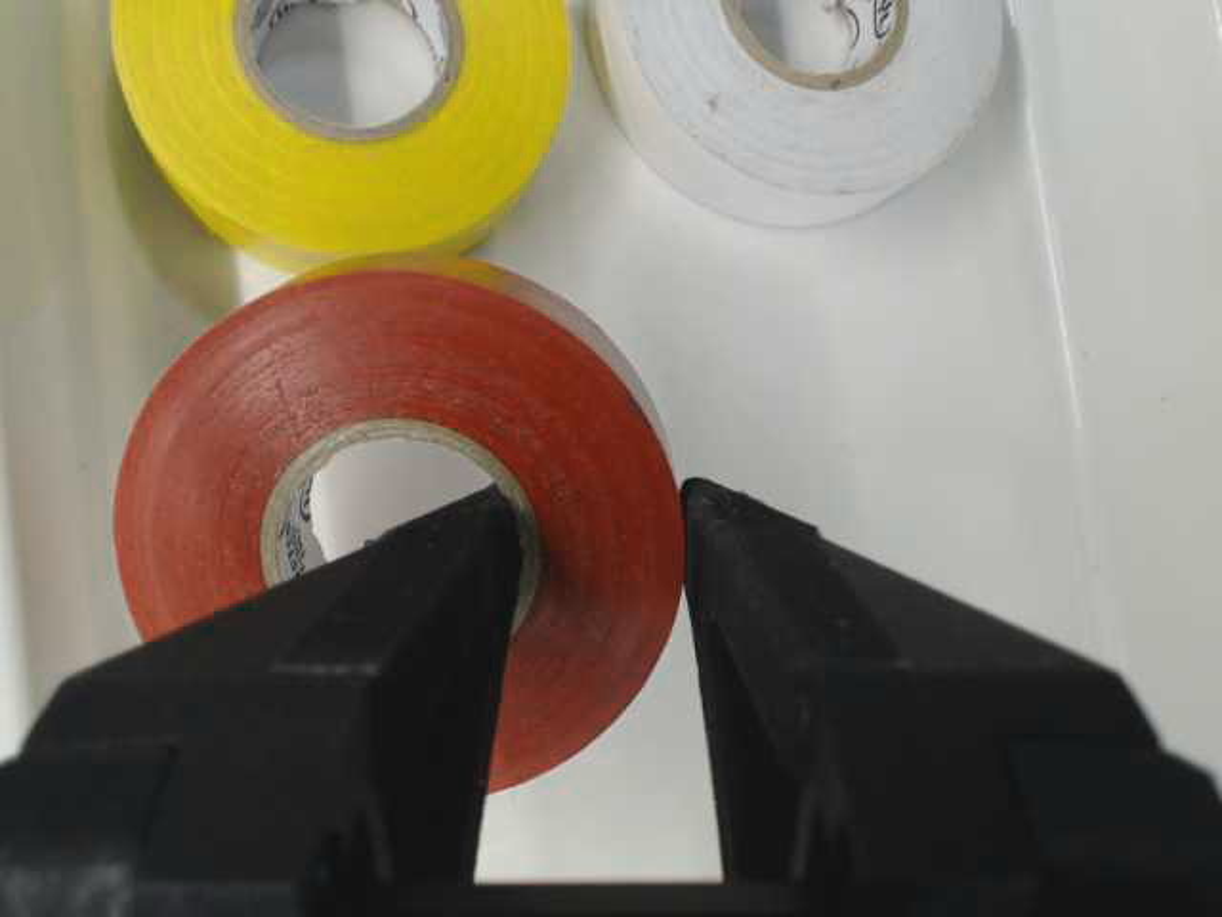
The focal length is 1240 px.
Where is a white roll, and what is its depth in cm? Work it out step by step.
Pixel: (766, 142)
Endpoints: (615, 113), (978, 113)
Span in pixels = 978 - 615 = 363 px
True span ≈ 6.7 cm
Distance = focal length × true span / span in pixels = 1240 × 6.7 / 363 = 22.9 cm
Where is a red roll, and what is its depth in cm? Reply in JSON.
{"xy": [461, 348], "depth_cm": 15.1}
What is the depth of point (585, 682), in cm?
16.0
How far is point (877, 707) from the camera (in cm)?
8.0
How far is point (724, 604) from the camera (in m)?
0.13
